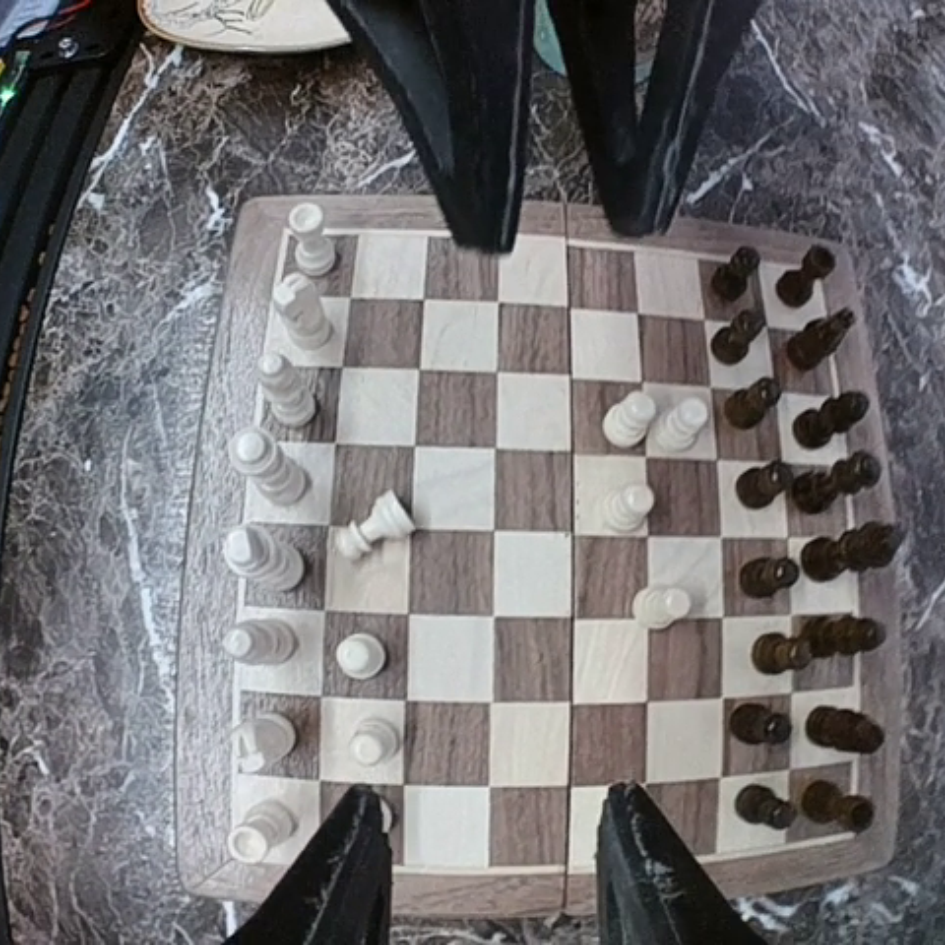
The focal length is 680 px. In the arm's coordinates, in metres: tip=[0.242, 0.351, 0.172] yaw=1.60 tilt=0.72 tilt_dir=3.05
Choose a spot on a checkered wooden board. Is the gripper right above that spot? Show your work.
Checkered wooden board: pixel (467, 375)
Where the gripper would land: (454, 725)
Gap right in the picture ≈ 0.003 m
Gap up in the picture ≈ 0.129 m
Picture right, in the arm's axes = (cos(yaw), sin(yaw)) = (cos(1.60), sin(1.60)) = (-0.029, 1.000)
Picture up, in the arm's axes = (-sin(yaw), cos(yaw)) = (-1.000, -0.029)
Move = gap right × picture right + gap up × picture up = 0.003 × (-0.029, 1.000) + 0.129 × (-1.000, -0.029) = (-0.129, -0.001) m
New position = tip + move = (0.242, 0.351) + (-0.129, -0.001) = (0.113, 0.350) m
Distance to move = √((-0.129)² + (-0.001)²) = 0.129 m
Lined up (within 0.02 m)? 0.129 ≥ 0.02, so no
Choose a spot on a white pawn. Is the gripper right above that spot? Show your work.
White pawn: pixel (625, 424)
Where the gripper would land: (454, 725)
Gap right in the picture ≈ 0.060 m
Gap up in the picture ≈ 0.107 m
Picture right, in the arm's axes = (cos(yaw), sin(yaw)) = (cos(1.60), sin(1.60)) = (-0.029, 1.000)
Picture up, in the arm's axes = (-sin(yaw), cos(yaw)) = (-1.000, -0.029)
Move = gap right × picture right + gap up × picture up = 0.060 × (-0.029, 1.000) + 0.107 × (-1.000, -0.029) = (-0.109, 0.057) m
New position = tip + move = (0.242, 0.351) + (-0.109, 0.057) = (0.133, 0.408) m
Distance to move = √((-0.109)² + 0.057²) = 0.123 m
Lined up (within 0.02 m)? 0.123 ≥ 0.02, so no
